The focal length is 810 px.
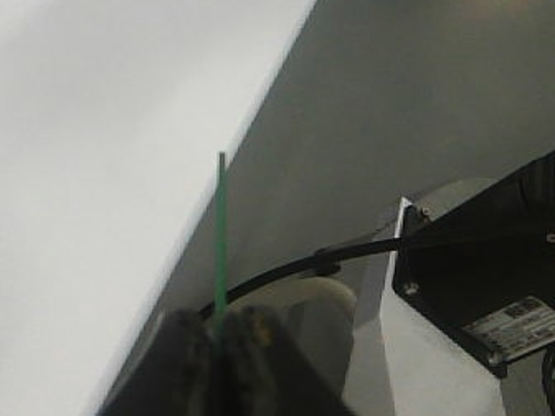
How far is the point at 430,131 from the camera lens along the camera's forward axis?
2.36m

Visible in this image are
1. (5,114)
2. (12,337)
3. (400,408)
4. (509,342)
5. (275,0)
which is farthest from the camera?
(275,0)

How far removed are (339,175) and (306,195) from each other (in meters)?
0.16

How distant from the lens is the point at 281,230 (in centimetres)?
168.5

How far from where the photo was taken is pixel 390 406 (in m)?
0.46

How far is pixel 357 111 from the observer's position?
215.4 centimetres

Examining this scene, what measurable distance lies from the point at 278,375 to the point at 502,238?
14.79 inches

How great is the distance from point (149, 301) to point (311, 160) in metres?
1.54

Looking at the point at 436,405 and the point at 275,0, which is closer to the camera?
the point at 436,405

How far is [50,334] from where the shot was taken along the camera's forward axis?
315 millimetres

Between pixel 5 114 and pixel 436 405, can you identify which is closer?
pixel 5 114

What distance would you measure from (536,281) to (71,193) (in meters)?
0.26

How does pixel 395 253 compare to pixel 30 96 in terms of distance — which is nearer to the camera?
pixel 30 96

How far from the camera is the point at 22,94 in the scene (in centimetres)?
36.7

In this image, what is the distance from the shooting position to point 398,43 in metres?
2.54

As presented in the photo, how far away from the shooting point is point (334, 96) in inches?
83.18

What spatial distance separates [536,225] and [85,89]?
24.3 cm

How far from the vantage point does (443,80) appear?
8.566 feet

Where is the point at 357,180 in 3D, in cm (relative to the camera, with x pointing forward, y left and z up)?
(197.8, -19.3, 6.6)

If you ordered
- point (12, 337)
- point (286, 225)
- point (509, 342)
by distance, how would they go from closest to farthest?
point (12, 337), point (509, 342), point (286, 225)

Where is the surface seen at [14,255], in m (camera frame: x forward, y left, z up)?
(0.321, 0.106, -0.019)

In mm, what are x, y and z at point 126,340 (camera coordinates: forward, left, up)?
(339, 64, -56)

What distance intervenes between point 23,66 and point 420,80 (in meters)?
2.22
